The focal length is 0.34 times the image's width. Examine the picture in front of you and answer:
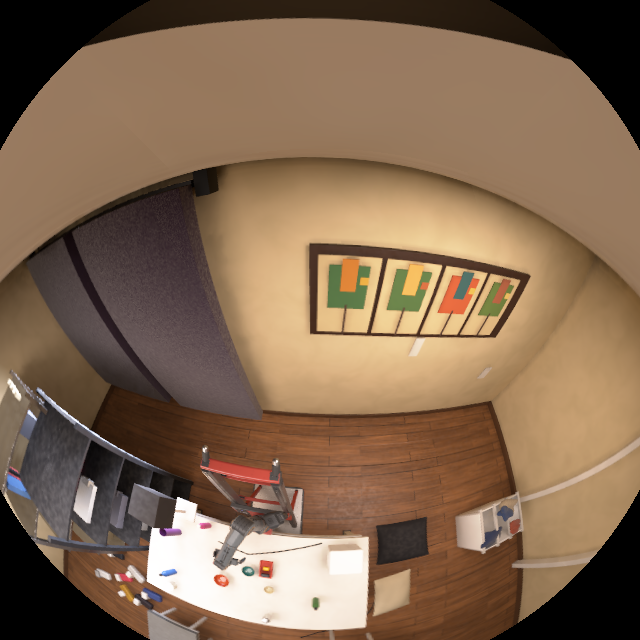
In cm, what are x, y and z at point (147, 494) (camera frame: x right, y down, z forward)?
(-108.2, 109.5, 73.7)

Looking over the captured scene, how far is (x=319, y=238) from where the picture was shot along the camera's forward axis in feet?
3.631

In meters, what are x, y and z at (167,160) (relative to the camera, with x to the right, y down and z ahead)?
(-0.082, -0.085, 0.074)

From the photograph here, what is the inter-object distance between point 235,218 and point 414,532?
308.2 centimetres

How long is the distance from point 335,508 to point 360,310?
2.127 m

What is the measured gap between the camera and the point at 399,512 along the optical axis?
1.640 metres

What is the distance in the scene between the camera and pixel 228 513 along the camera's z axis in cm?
158.4

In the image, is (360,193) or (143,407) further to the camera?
(143,407)

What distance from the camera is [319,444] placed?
232.8 centimetres

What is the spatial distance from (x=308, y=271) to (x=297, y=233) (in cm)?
24.1

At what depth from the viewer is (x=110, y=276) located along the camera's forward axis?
0.959m

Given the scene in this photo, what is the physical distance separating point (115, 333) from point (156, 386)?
2.913 ft

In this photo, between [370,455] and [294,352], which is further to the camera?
[370,455]

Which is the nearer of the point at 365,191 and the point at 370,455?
the point at 365,191

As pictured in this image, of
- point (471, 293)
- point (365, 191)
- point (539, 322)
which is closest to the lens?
point (365, 191)

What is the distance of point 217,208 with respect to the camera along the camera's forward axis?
98.0 cm

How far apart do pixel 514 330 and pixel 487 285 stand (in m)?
0.864

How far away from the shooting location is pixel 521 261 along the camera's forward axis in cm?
105.5

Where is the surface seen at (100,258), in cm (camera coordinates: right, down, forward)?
(-142.8, -40.0, 86.2)

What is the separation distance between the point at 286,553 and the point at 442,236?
2.394 metres

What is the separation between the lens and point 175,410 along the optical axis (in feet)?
8.124

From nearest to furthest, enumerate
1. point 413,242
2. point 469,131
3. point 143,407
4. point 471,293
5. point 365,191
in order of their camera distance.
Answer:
1. point 469,131
2. point 365,191
3. point 413,242
4. point 471,293
5. point 143,407

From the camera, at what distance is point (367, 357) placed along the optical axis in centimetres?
176.1
